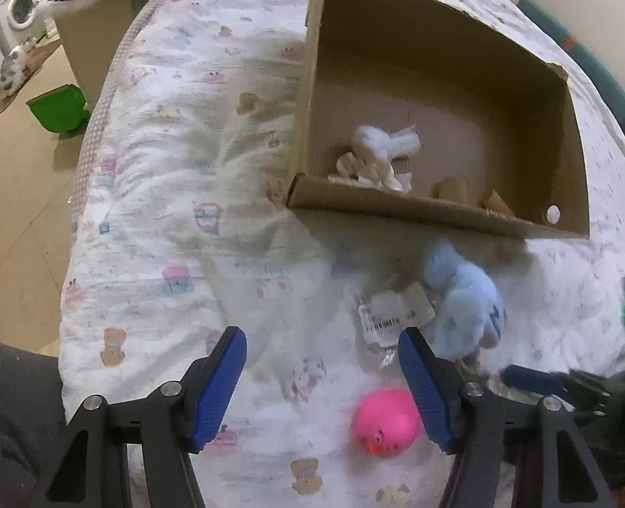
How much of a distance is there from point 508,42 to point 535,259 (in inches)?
9.15

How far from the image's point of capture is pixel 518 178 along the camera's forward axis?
28.0cm

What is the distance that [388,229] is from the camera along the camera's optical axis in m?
0.231

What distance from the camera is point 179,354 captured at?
17.7 centimetres

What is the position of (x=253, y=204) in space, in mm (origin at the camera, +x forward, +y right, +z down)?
(213, -44, -37)

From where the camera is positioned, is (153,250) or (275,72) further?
(275,72)

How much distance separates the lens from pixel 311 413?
171 millimetres

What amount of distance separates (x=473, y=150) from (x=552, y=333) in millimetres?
216

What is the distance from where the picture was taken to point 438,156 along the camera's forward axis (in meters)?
0.261

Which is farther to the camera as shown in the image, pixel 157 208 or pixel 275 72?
pixel 275 72

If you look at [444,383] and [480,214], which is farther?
[480,214]

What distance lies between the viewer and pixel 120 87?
0.732 ft

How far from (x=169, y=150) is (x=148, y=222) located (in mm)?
74

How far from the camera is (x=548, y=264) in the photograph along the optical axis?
25.1 centimetres

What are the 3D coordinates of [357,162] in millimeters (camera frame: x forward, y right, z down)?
(219, 36, -73)

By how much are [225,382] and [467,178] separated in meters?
0.289

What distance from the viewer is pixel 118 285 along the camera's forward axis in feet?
0.565

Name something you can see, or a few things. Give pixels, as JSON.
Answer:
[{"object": "box", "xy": [439, 217]}]
